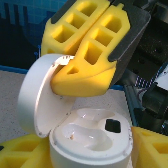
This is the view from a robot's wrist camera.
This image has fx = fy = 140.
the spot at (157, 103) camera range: 0.34 m
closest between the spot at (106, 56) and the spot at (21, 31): the spot at (106, 56)
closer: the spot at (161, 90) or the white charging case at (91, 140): the white charging case at (91, 140)
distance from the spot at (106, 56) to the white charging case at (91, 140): 0.04 m
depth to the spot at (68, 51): 0.08 m
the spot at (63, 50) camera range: 0.08 m
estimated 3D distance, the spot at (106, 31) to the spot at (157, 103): 0.33 m
